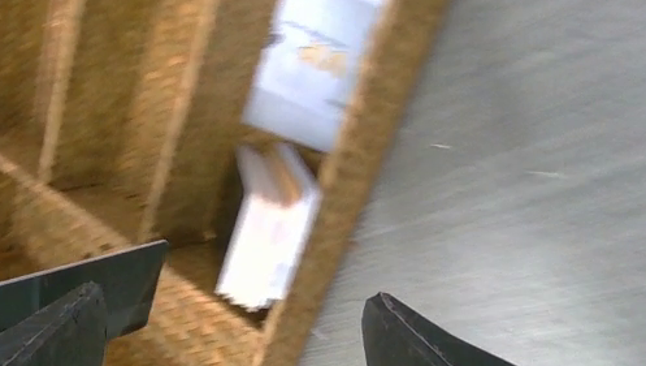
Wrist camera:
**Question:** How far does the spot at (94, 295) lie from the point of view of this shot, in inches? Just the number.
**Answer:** 5.1

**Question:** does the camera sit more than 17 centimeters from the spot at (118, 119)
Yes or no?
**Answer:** Yes.

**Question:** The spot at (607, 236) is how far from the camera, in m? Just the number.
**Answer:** 0.259

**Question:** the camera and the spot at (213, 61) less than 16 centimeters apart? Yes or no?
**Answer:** No.

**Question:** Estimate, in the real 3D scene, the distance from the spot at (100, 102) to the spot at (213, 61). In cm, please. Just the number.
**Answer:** 9.8

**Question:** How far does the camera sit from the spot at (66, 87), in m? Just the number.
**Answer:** 0.307

